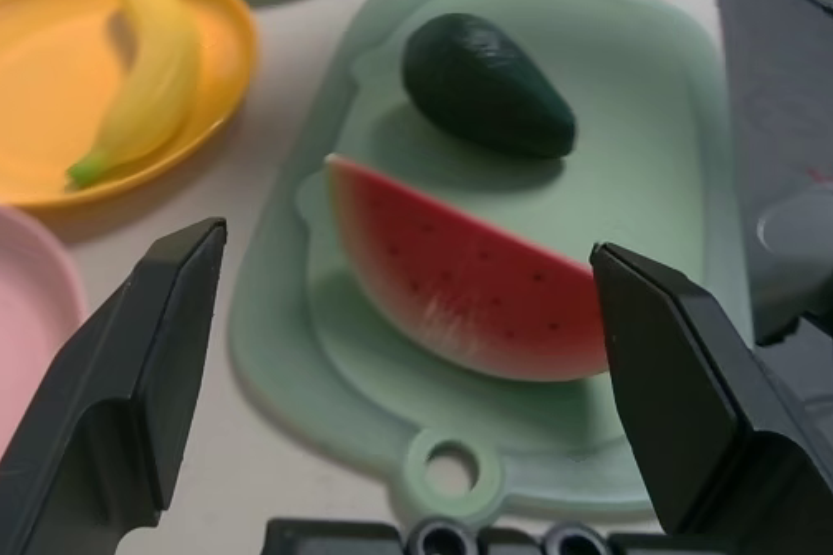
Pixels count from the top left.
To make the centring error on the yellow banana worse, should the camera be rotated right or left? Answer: Right.
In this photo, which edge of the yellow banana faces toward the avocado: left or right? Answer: Right.
